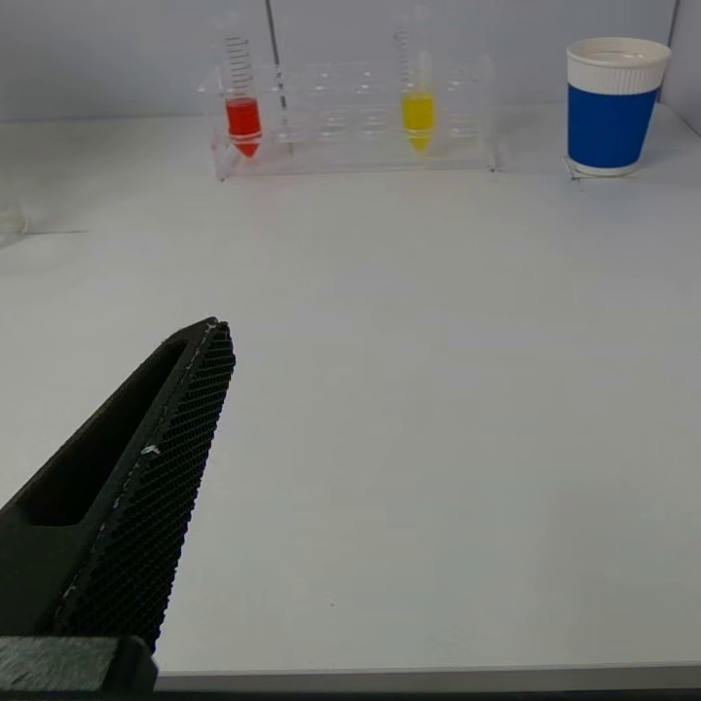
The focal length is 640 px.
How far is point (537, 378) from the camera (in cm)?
32.5
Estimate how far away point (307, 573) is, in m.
0.241
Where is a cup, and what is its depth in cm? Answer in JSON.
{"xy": [617, 64], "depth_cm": 45.5}
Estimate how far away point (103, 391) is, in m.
0.327
